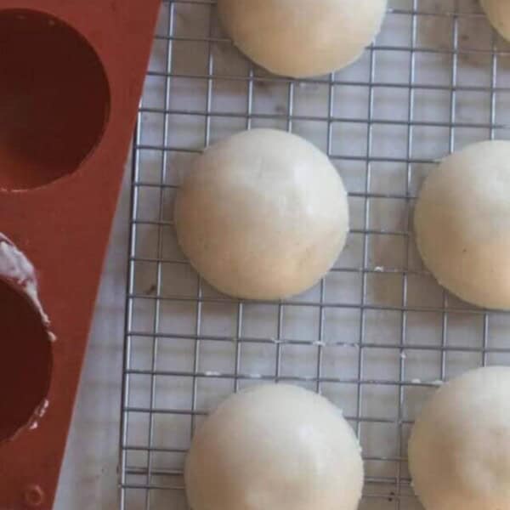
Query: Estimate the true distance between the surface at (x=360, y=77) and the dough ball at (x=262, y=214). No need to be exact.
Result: 0.08 metres
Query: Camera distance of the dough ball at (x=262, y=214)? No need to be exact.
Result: 0.64 metres
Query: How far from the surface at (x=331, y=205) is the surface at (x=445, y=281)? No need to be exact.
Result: 0.06 metres
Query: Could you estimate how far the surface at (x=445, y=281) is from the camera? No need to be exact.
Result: 0.67 metres
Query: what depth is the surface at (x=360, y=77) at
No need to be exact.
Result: 0.68 metres
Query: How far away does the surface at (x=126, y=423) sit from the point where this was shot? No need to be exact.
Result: 0.67 metres
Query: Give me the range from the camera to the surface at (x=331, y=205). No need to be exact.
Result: 0.65 metres
